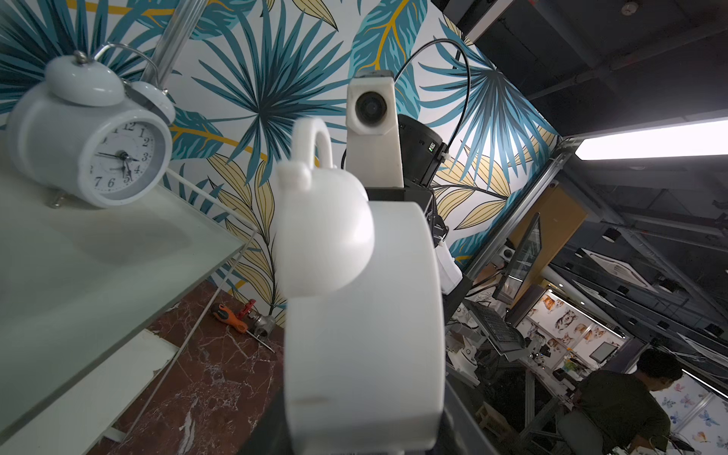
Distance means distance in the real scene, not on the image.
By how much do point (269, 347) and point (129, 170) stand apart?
0.577m

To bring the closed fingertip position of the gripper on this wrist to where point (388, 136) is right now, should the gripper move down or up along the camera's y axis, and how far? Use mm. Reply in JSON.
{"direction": "up", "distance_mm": 113}

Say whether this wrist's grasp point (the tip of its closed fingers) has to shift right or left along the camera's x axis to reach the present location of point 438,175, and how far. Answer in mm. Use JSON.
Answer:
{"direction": "right", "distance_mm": 221}

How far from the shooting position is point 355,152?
0.194 m

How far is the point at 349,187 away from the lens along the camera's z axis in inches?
2.77

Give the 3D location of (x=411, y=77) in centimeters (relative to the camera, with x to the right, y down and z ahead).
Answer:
(13.1, -38.1, 69.6)

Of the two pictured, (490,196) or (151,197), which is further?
(490,196)

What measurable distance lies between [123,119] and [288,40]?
2.025ft

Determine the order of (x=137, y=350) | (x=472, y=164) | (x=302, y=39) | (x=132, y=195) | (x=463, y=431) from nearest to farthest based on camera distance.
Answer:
(x=463, y=431)
(x=132, y=195)
(x=137, y=350)
(x=302, y=39)
(x=472, y=164)

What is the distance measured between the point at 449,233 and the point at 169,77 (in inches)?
34.90

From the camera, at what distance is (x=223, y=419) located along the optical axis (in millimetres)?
471

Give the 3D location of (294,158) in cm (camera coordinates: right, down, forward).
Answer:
(-1.8, -1.7, 6.6)

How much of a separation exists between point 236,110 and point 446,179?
0.621 metres

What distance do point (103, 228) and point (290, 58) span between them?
632 mm

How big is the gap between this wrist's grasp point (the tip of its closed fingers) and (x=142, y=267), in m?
0.198

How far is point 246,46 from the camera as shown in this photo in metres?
0.663

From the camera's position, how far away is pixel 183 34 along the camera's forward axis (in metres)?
0.632

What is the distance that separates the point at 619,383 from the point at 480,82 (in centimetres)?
245.6

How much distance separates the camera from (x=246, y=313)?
68.3cm

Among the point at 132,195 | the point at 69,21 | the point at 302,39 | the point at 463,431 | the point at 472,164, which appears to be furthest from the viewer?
the point at 472,164

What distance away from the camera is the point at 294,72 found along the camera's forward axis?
0.681 m

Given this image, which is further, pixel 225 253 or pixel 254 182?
pixel 254 182

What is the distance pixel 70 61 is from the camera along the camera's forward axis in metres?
0.161

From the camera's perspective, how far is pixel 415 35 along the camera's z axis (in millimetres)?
675

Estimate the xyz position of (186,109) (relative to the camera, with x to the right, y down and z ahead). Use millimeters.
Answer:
(-480, -297, 689)

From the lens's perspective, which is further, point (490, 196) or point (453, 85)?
point (490, 196)

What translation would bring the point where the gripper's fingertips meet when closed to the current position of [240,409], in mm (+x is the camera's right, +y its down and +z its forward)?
(-244, 290, 409)
